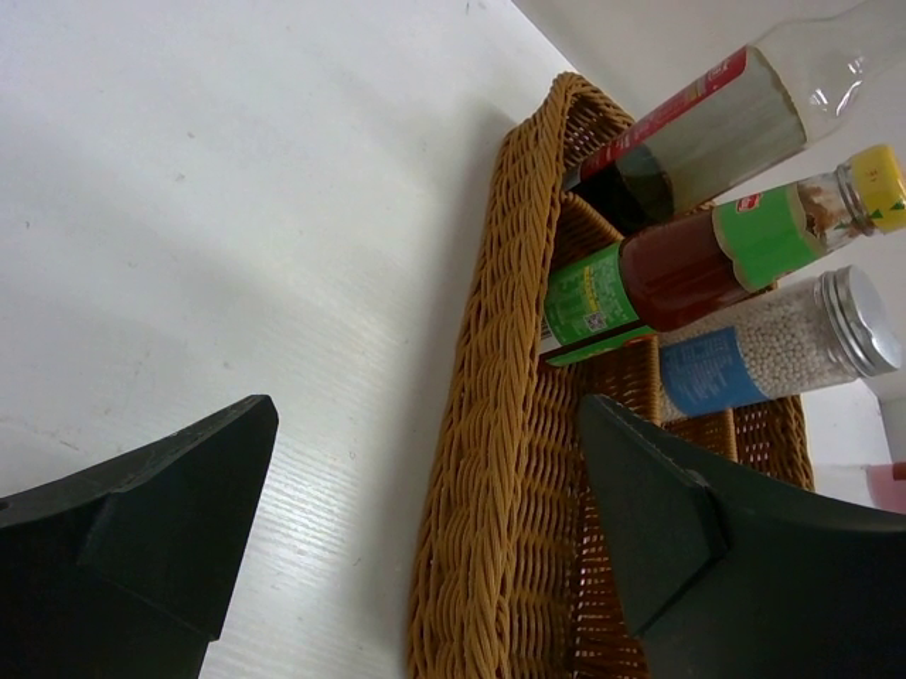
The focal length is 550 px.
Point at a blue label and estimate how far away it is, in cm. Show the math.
Location: (705, 378)
Endpoints: (698, 337), (721, 409)
Apparent span = √((721 - 698)² + (409 - 337)²) = 76 px
Real span ≈ 4.5 cm
Distance from the camera = focal length × real span / apparent span = 550 × 4.5 / 76 = 32.6 cm
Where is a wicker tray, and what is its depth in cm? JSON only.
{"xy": [491, 576], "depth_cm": 19.8}
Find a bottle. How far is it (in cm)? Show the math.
Location: (779, 95)
Endpoints: (716, 66), (777, 161)
Apparent span = √((777 - 716)² + (161 - 66)²) = 113 px
Real span ≈ 6.0 cm
Distance from the camera = focal length × real span / apparent span = 550 × 6.0 / 113 = 29.2 cm
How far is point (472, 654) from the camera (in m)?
0.19
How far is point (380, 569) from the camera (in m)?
0.24
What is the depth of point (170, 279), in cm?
22.4
